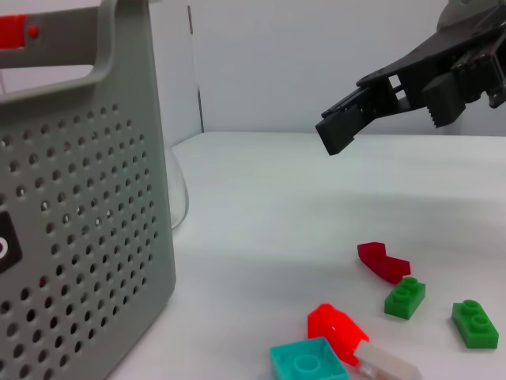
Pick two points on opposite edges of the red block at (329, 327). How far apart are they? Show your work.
Actual span ≈ 3.2 cm
Opposite edges: (308, 314), (357, 346)
Apparent span = √((357 - 308)² + (346 - 314)²) = 59 px
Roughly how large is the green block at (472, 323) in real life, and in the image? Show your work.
Actual span ≈ 2.8 cm
Opposite edges: (462, 303), (486, 348)
Apparent span = √((486 - 462)² + (348 - 303)²) = 51 px
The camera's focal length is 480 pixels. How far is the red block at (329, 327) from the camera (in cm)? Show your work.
Distance from the camera = focal length × actual span / apparent span = 480 × 3.2 / 59 = 26.0 cm
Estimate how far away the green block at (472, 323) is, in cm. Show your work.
Distance from the camera = focal length × actual span / apparent span = 480 × 2.8 / 51 = 26.4 cm
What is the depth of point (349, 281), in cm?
34.3
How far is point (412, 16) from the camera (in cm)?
70.2
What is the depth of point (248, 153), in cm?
69.4
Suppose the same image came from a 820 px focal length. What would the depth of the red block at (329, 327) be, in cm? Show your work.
Distance from the camera = focal length × actual span / apparent span = 820 × 3.2 / 59 = 44.5 cm
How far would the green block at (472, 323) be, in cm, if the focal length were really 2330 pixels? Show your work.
Distance from the camera = focal length × actual span / apparent span = 2330 × 2.8 / 51 = 127.9 cm
